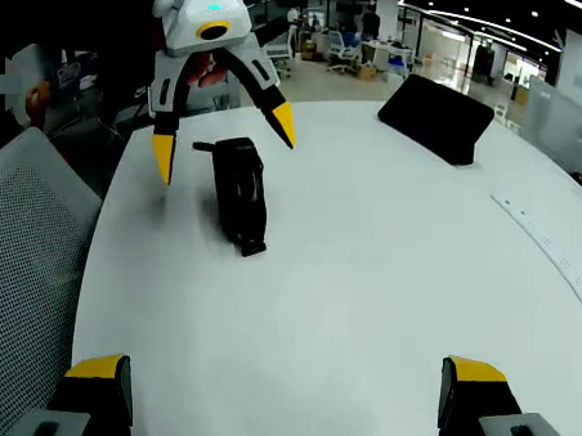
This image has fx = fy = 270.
Depth comparison of pixel (353, 281) and pixel (371, 5): the farther is pixel (371, 5).
Along the camera's viewing axis, pixel (362, 194) is 13.1 inches out.
The depth gap between pixel (258, 247) and the farther pixel (233, 94) is 31.8 inches.
The camera is separated from pixel (426, 389) by 6.2 inches.
The range from the camera to pixel (294, 82) is 139.2 inches.
The direct distance between pixel (371, 5) and pixel (353, 281) works out to 232.9 inches.
